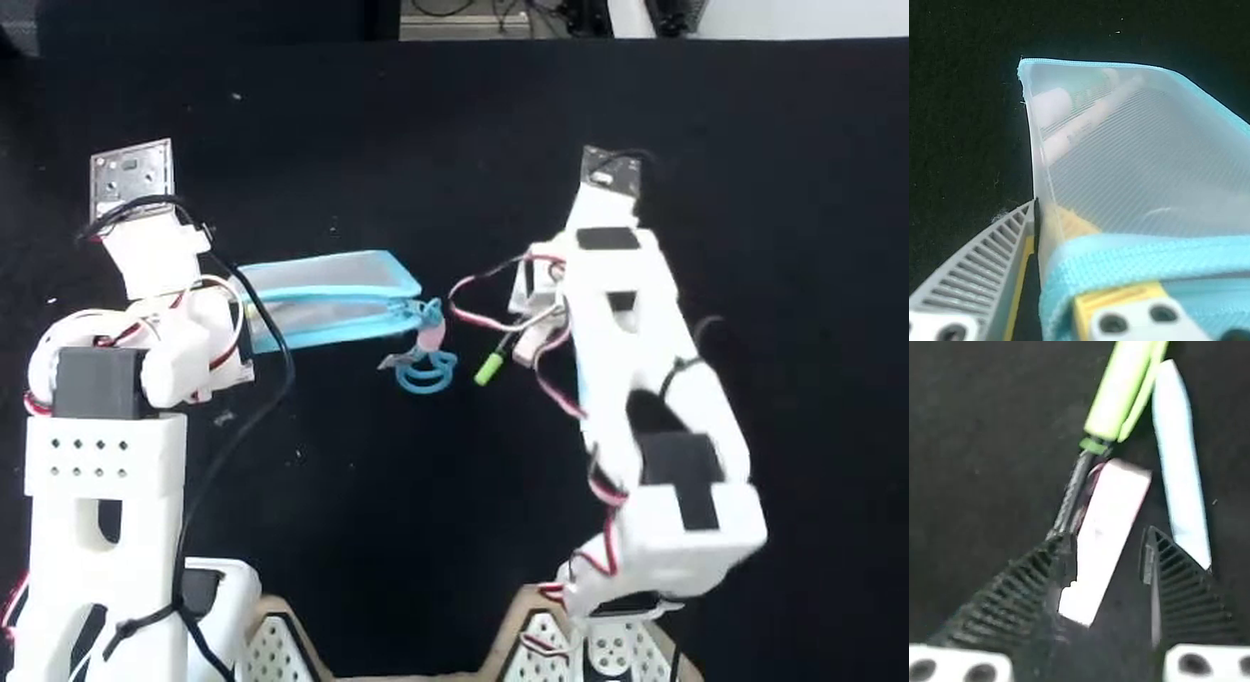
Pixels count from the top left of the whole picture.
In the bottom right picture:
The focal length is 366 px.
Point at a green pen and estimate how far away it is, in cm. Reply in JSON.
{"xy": [1125, 375], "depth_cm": 12.0}
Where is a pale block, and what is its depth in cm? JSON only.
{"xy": [1102, 530], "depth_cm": 13.2}
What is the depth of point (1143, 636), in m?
0.159
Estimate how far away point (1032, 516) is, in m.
0.149
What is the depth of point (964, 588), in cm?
16.3
